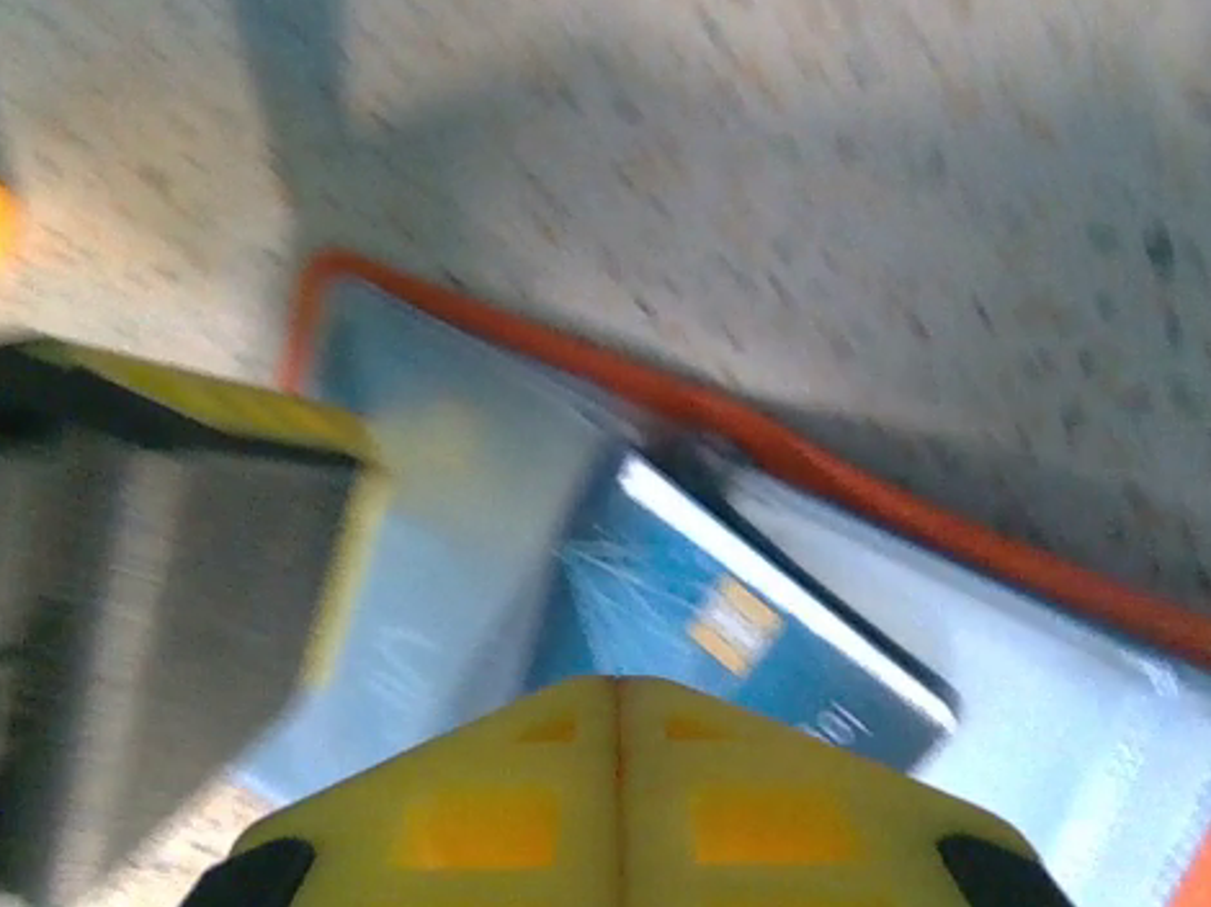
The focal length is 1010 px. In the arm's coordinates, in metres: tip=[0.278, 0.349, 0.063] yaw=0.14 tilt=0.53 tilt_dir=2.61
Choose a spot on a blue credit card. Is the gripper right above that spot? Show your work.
Blue credit card: pixel (668, 588)
Spot straight below the gripper: (754, 580)
Error right in the picture: about -0.011 m
Error up in the picture: about -0.002 m
Picture right, in the arm's axes = (cos(yaw), sin(yaw)) = (cos(0.14), sin(0.14)) = (0.990, 0.140)
Picture up, in the arm's axes = (-sin(yaw), cos(yaw)) = (-0.140, 0.990)
Move = error right * picture right + error up * picture up = -0.011 * (0.990, 0.140) + (-0.002) * (-0.140, 0.990) = (-0.011, -0.004) m
Target = tip + move = (0.278, 0.349) + (-0.011, -0.004) = (0.267, 0.345) m
Distance to move = sqrt((-0.011)^2 + (-0.004)^2) = 0.012 m
Lined up (within 0.02 m)? 0.012 < 0.02, so yes
